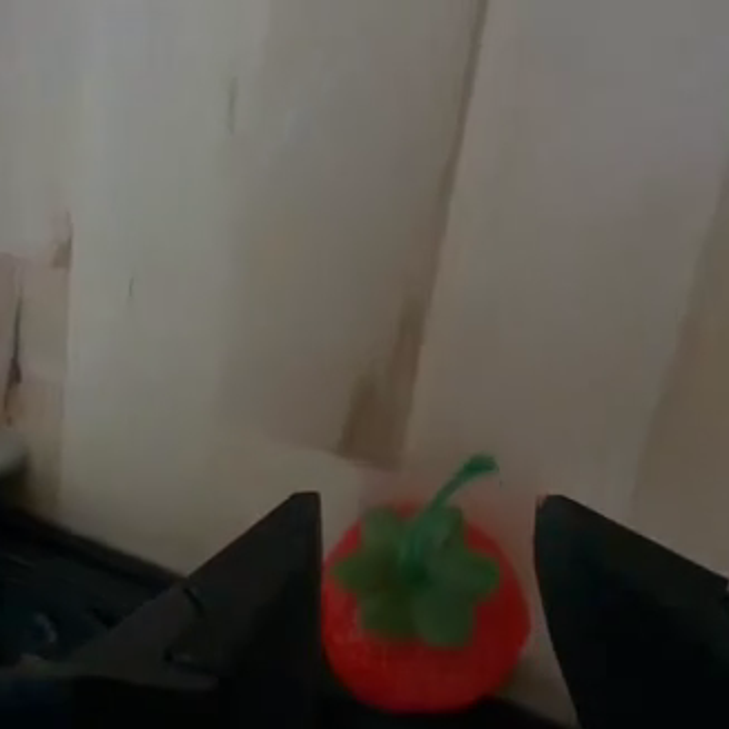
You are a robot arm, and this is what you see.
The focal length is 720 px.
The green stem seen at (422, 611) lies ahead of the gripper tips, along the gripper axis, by 0.017 m.
